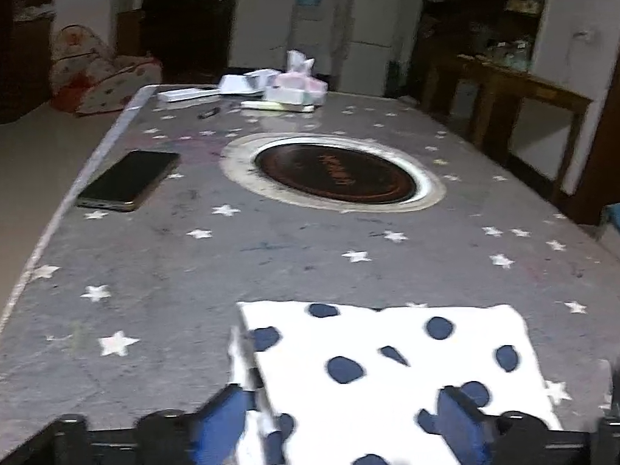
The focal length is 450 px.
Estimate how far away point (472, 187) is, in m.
0.675
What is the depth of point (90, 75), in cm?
306.7
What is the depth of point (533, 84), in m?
2.211
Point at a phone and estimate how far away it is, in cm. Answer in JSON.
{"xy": [132, 178], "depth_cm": 48.5}
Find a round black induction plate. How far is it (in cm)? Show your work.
Location: (331, 173)
Endpoints: (255, 158), (416, 187)
Apparent size = sqrt((416 - 255)^2 + (187 - 158)^2) = 164 px
Physical size ≈ 23.5 cm
Distance from the camera = focal length * physical size / apparent size = 450 * 23.5 / 164 = 64.5 cm
